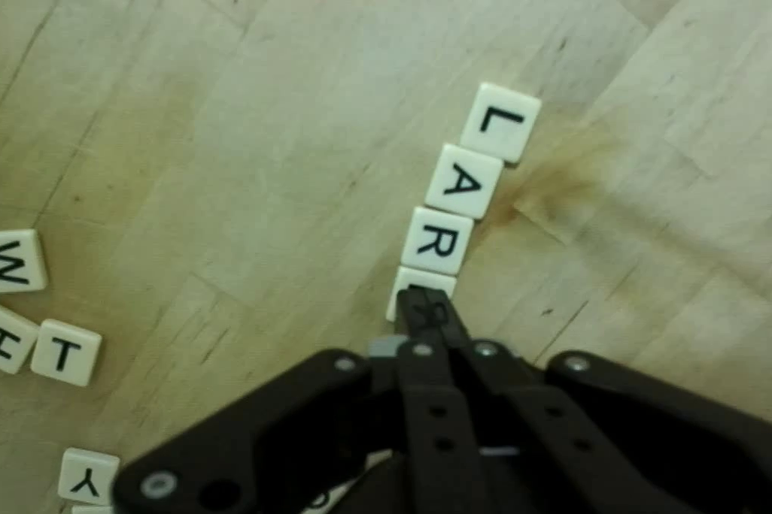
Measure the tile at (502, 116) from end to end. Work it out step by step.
Real size ~ 1.9 cm
Edge pixels: (488, 154), (512, 91)
Size in pixels = sqrt((512 - 488)**2 + (154 - 91)**2) = 67 px
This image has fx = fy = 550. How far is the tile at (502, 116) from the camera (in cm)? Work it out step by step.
Depth = focal length * real size / size in pixels = 550 * 1.9 / 67 = 15.6 cm
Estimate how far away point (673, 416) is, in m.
0.102
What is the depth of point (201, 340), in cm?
18.1
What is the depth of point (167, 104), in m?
0.158
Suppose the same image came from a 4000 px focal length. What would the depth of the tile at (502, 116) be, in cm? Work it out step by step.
Depth = focal length * real size / size in pixels = 4000 * 1.9 / 67 = 113.4 cm
